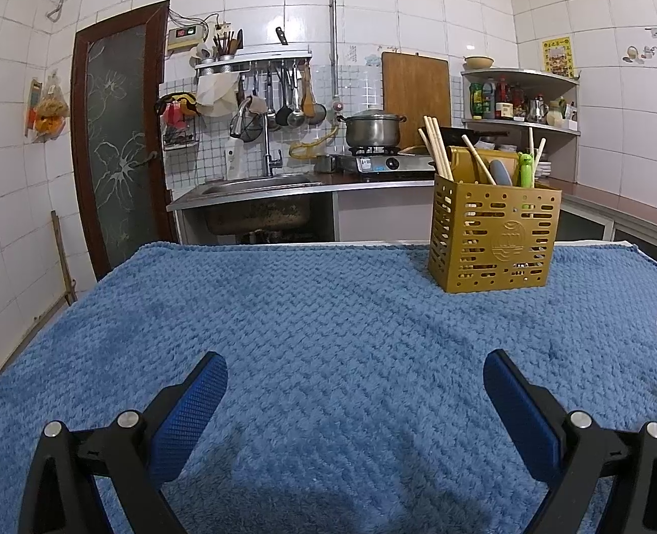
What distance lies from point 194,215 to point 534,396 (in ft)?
3.97

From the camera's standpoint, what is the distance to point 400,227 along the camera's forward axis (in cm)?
127.2

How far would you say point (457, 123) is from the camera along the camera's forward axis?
1.67 meters

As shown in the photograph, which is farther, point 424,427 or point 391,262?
point 391,262

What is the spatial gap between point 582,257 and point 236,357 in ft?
1.78

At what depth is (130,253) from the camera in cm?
163.0

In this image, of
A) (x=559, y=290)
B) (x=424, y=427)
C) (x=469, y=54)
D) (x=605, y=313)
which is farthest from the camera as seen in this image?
(x=469, y=54)

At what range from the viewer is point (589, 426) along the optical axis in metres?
0.05

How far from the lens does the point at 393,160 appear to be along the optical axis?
117.9cm

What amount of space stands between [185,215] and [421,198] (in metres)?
0.93

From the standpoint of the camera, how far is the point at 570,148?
1.36m

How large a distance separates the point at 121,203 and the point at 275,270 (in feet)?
5.28

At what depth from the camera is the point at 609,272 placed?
35.5 centimetres

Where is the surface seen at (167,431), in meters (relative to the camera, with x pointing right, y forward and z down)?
(-0.043, 0.065, 0.042)

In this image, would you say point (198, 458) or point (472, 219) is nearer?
point (198, 458)

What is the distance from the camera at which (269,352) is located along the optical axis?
26.6cm

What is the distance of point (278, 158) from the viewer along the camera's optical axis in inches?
56.53

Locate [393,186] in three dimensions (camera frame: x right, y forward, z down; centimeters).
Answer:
(24.2, 112.8, -30.5)

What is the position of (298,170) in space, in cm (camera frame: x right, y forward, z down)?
(-16.0, 156.8, -50.1)

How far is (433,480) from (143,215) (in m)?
1.86

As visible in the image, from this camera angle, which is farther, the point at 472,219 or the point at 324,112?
the point at 324,112

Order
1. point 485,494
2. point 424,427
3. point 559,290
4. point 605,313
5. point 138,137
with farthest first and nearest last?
1. point 138,137
2. point 559,290
3. point 605,313
4. point 424,427
5. point 485,494

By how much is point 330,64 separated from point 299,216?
908mm
